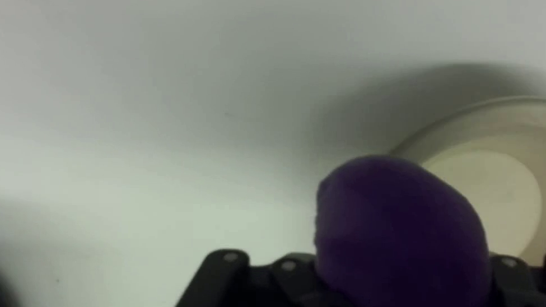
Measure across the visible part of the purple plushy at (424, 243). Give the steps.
True span ≈ 5.1 cm
Edge pixels: (315, 243), (486, 243)
Span in the image = 486 - 315 = 171 px
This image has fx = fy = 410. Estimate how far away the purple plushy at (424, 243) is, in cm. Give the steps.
Depth = focal length · true span / span in the image = 410 · 5.1 / 171 = 12.2 cm
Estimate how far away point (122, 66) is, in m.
0.201
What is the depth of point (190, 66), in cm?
20.3
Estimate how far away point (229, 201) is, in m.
0.234
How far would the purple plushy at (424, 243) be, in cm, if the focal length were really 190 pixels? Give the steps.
Depth = focal length · true span / span in the image = 190 · 5.1 / 171 = 5.7 cm
